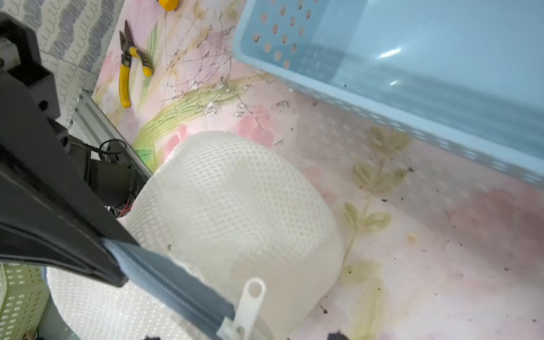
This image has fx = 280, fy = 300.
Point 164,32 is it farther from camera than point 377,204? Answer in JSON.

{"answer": true}

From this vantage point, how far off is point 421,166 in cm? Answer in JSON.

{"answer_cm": 22.8}

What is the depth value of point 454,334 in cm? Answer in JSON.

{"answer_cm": 20.0}

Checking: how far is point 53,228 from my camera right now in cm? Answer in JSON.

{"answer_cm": 8.9}

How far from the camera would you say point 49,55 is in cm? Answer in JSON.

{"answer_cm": 52.6}

